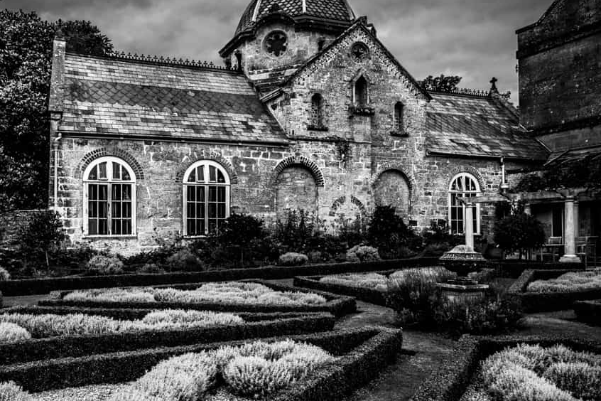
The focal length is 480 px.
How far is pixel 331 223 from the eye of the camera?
20.2 meters

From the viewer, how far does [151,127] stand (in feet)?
56.9

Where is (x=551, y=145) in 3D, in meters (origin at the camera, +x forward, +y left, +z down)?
(26.99, -12.71, -2.76)

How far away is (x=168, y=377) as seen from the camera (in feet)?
15.7

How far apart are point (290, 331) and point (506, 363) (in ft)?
9.10

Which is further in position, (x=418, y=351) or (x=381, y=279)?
(x=381, y=279)

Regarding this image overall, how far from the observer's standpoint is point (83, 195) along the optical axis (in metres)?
15.7

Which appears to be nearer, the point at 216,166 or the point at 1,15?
the point at 216,166

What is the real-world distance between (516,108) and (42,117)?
26.0 m

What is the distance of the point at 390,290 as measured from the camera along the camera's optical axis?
29.5 ft

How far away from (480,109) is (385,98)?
879 centimetres

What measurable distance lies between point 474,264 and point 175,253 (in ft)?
34.7

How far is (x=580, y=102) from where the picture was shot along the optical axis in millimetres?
25653

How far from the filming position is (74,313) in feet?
25.0

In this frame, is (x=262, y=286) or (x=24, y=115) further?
(x=24, y=115)

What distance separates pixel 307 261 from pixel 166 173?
605cm

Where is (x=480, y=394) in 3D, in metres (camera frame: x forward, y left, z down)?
(5.39, -1.91, 2.11)

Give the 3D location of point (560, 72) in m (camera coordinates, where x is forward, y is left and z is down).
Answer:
(26.44, -12.74, -6.30)

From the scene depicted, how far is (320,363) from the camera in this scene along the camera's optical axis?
554 cm

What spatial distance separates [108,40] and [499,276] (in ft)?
86.2

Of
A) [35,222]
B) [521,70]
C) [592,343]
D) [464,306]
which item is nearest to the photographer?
[592,343]

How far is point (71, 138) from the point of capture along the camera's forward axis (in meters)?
15.7

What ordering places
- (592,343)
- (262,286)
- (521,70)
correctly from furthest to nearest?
(521,70) → (262,286) → (592,343)
